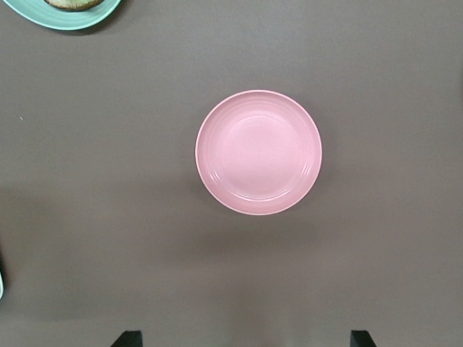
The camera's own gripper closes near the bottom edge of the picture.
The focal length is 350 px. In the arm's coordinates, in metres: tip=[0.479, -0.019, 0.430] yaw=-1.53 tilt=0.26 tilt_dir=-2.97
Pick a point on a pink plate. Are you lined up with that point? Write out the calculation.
Pink plate: pixel (258, 142)
Where the gripper would land: (252, 152)
Gap right in the picture ≈ 0.010 m
Gap up in the picture ≈ 0.017 m
Picture right, in the arm's axes = (cos(yaw), sin(yaw)) = (cos(-1.53), sin(-1.53)) = (0.041, -0.999)
Picture up, in the arm's axes = (-sin(yaw), cos(yaw)) = (0.999, 0.041)
Move = gap right * picture right + gap up * picture up = 0.010 * (0.041, -0.999) + 0.017 * (0.999, 0.041) = (0.017, -0.009) m
New position = tip + move = (0.479, -0.019) + (0.017, -0.009) = (0.496, -0.028) m
Length of the move = sqrt(0.017^2 + (-0.009)^2) = 0.019 m
Lined up (within 0.02 m)? 0.019 < 0.02, so yes
